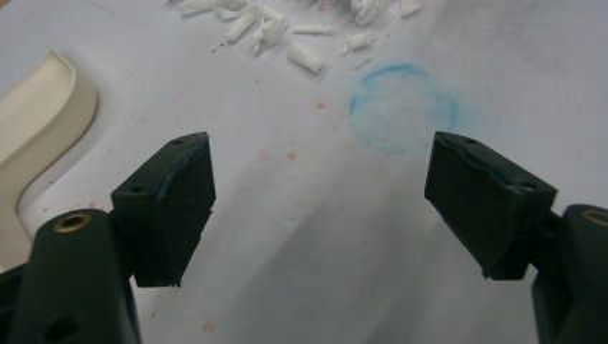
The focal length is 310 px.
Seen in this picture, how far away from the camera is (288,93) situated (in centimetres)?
15.8

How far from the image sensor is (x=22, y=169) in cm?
16.4

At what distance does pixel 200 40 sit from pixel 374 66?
0.115 metres

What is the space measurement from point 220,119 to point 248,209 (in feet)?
0.182

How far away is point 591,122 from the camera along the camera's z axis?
11.5cm

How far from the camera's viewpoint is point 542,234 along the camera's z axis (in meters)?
0.073

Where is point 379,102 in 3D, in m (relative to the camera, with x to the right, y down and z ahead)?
(0.034, -0.032, 0.142)

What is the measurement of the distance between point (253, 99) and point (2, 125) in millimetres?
178

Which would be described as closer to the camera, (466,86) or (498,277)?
(498,277)

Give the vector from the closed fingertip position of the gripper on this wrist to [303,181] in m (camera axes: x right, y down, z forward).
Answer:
(-0.005, 0.008, 0.025)

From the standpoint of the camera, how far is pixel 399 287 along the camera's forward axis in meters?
0.105

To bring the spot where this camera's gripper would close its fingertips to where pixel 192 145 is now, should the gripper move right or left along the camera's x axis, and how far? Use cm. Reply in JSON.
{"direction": "left", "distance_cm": 4.0}

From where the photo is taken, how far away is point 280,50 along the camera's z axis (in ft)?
0.571

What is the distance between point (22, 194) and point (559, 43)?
0.909 ft

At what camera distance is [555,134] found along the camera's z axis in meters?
0.116

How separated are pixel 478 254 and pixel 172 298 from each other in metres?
0.110

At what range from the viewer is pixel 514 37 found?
5.52 inches

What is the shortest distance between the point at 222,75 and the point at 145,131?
5.3cm

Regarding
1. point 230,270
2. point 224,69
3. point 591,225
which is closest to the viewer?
point 591,225

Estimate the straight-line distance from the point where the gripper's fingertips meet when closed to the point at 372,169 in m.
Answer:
0.031

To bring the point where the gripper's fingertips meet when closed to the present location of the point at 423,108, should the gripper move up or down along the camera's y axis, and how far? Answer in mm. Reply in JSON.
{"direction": "up", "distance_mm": 23}

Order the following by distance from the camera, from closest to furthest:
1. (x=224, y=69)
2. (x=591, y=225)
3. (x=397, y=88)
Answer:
(x=591, y=225) → (x=397, y=88) → (x=224, y=69)

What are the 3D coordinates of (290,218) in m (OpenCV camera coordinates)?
(-0.006, 0.019, 0.126)

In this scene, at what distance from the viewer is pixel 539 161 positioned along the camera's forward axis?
11.3 cm

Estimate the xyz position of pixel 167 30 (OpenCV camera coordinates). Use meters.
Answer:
(-0.094, -0.097, 0.212)

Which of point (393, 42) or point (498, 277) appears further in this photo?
point (393, 42)
